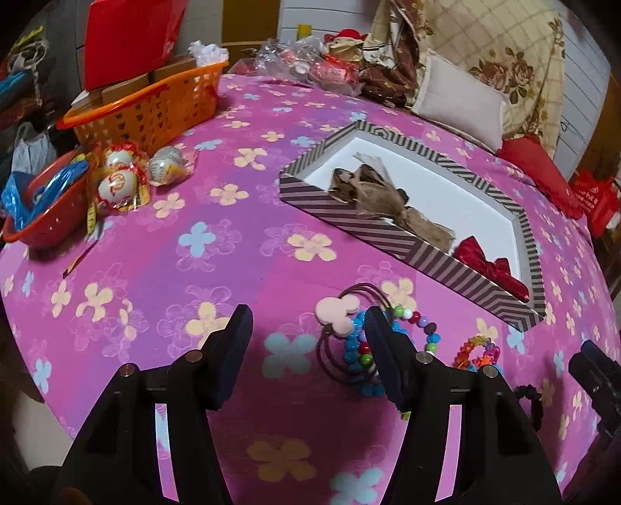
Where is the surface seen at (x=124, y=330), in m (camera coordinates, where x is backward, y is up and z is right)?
(-0.148, -0.063, -0.151)

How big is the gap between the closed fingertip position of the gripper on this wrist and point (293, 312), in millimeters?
52

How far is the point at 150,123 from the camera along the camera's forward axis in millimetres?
263

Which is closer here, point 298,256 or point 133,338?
point 133,338

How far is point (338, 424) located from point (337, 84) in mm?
870

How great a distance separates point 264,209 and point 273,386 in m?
0.174

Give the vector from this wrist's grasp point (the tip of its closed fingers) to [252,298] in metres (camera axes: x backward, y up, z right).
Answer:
(-0.054, 0.000, -0.043)

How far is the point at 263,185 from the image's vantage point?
273 mm

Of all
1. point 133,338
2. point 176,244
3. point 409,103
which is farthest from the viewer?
point 409,103

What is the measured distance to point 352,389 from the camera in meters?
0.147

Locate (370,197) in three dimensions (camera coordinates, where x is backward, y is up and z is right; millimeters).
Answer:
(-188, 47, 52)

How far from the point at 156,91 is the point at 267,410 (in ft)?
1.295

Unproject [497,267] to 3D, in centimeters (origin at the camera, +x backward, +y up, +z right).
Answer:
(-20.9, -1.5, 21.7)

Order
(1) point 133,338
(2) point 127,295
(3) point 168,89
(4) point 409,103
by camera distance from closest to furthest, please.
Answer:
(1) point 133,338 → (2) point 127,295 → (3) point 168,89 → (4) point 409,103

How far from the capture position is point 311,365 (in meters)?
0.157

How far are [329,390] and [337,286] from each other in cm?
8.7

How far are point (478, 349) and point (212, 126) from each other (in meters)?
0.514

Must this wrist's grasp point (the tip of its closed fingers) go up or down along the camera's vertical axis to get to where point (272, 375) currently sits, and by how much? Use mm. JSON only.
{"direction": "down", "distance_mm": 48}

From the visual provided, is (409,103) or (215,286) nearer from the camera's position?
(215,286)

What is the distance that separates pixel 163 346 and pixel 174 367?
0.106 metres

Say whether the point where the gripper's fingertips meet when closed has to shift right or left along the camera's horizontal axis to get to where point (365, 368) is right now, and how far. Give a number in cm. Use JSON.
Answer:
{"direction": "right", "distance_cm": 4.1}

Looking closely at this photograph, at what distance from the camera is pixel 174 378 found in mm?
62

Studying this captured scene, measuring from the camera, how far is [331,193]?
8.18 inches

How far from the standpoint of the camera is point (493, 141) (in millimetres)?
640

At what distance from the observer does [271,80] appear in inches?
23.66

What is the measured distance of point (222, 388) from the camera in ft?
0.229

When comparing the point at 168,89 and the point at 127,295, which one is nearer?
the point at 127,295
